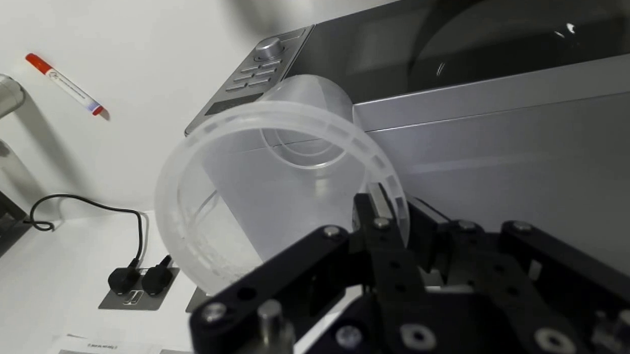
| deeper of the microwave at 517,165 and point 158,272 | point 158,272 |
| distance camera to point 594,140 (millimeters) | 230 |
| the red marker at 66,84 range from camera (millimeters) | 608 |
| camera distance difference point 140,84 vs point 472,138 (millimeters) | 340 |
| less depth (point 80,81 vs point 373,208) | point 373,208 |
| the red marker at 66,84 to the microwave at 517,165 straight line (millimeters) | 706 |
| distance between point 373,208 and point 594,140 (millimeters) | 184 |
